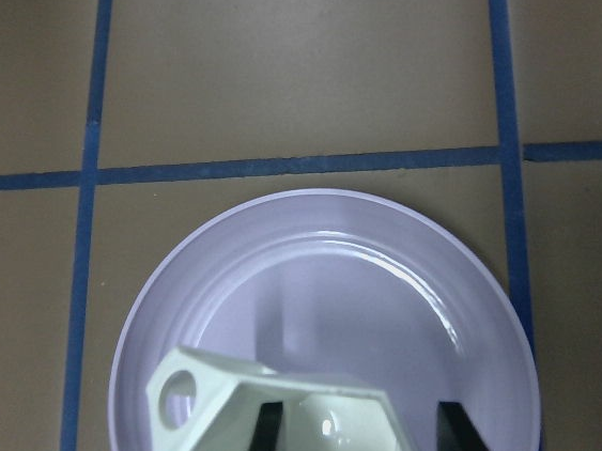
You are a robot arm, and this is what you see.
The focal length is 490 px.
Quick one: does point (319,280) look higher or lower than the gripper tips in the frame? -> Higher.
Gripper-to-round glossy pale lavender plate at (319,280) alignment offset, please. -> Left 1.7 centimetres, up 3.0 centimetres.
